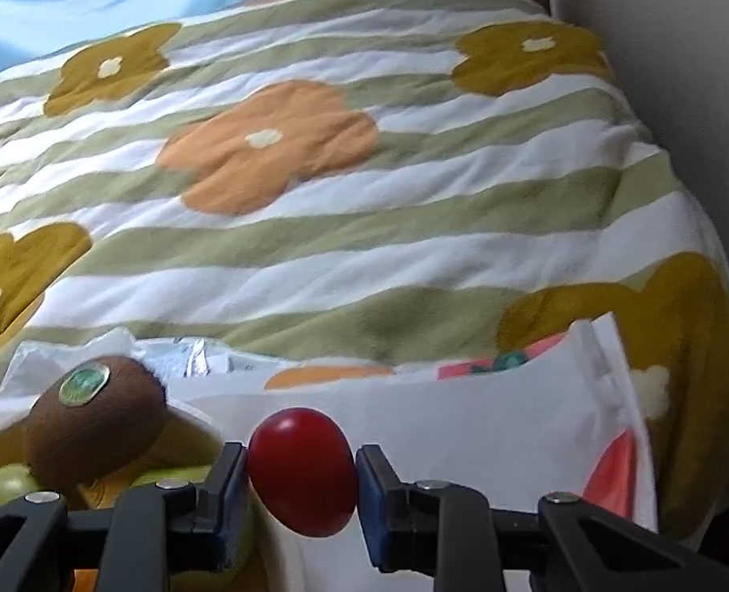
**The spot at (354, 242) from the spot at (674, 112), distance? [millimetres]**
about 612 mm

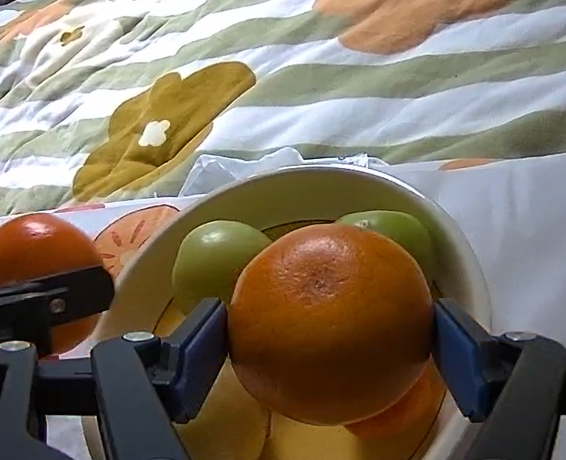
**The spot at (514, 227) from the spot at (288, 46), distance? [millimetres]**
about 565 mm

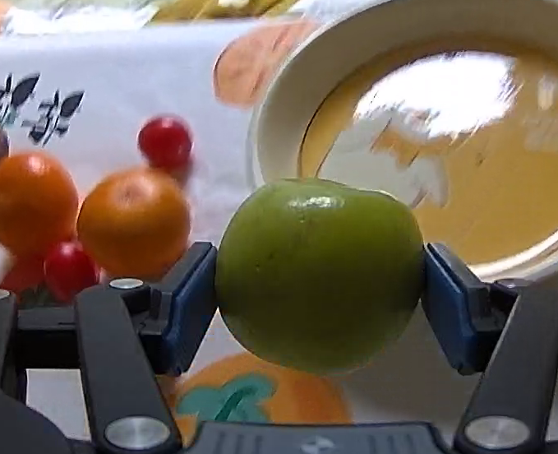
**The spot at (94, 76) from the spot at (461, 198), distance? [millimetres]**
about 301 mm

